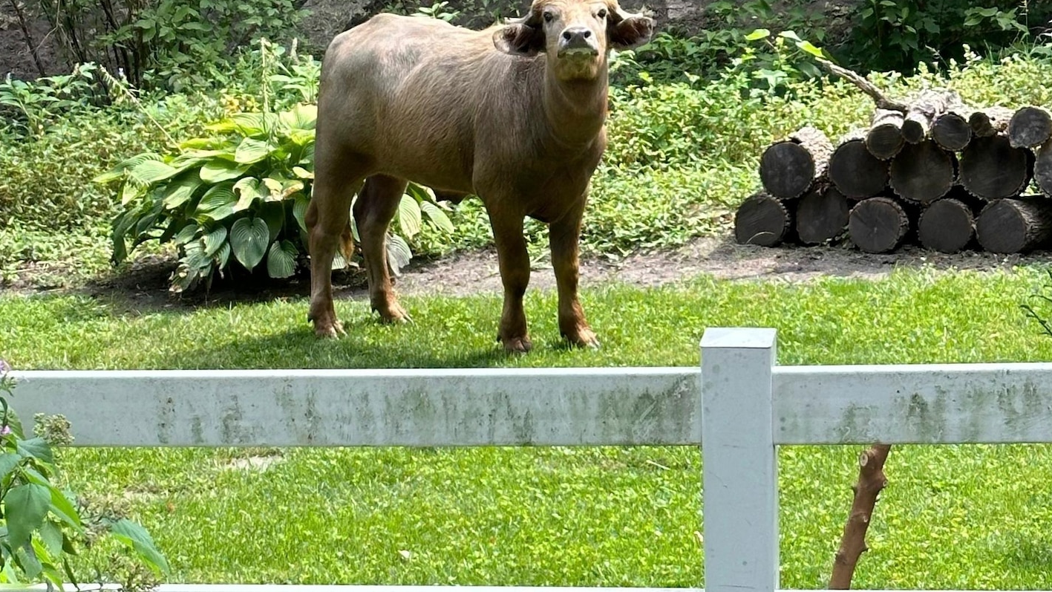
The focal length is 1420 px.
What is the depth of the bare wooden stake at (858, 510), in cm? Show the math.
Endpoints: (880, 444), (843, 589)
Real size ≈ 38.3 cm
Size in pixels = √((880 - 843)² + (589 - 444)²) = 150 px
Depth = focal length × real size / size in pixels = 1420 × 38.3 / 150 = 362.6 cm
